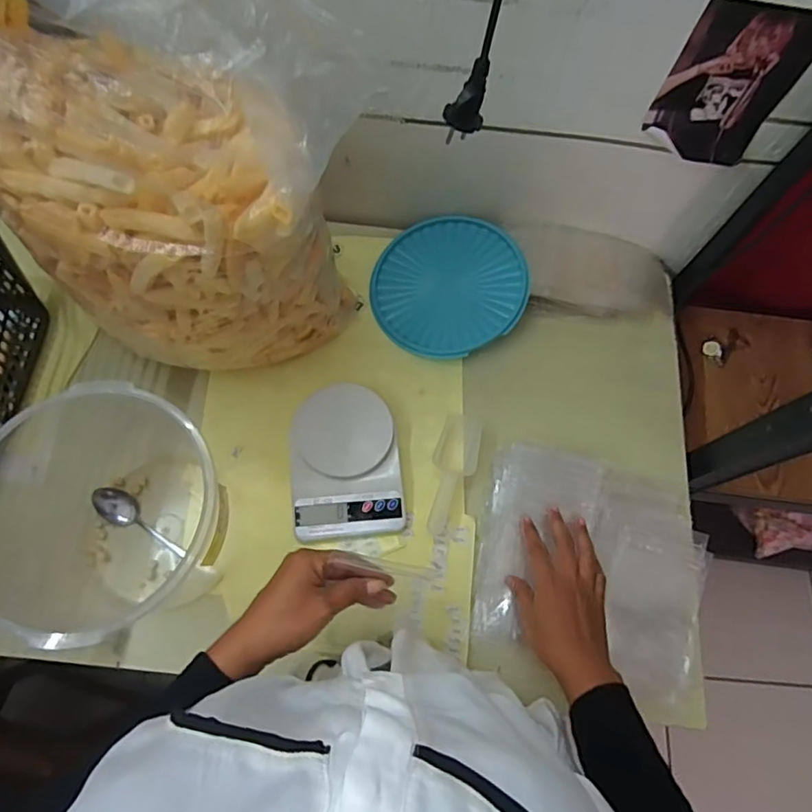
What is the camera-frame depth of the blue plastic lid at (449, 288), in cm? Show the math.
Opposite edges: (369, 288), (530, 288)
Real size parallel to the image plane ≈ 21.6 cm
Apparent size = 530 - 369 = 161 px
Focal length ≈ 540 px
Distance = focal length × real size / apparent size = 540 × 21.6 / 161 = 72.4 cm
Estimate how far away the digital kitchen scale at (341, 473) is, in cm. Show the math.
Opposite edges: (348, 383), (348, 538)
Real size parallel to the image plane ≈ 18.2 cm
Apparent size = 538 - 383 = 155 px
Distance = focal length × real size / apparent size = 540 × 18.2 / 155 = 63.4 cm
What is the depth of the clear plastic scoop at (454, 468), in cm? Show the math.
Opposite edges: (460, 414), (442, 534)
Real size parallel to the image plane ≈ 14.4 cm
Apparent size = √((460 - 442)² + (534 - 414)²) = 121 px
Distance = focal length × real size / apparent size = 540 × 14.4 / 121 = 64.3 cm
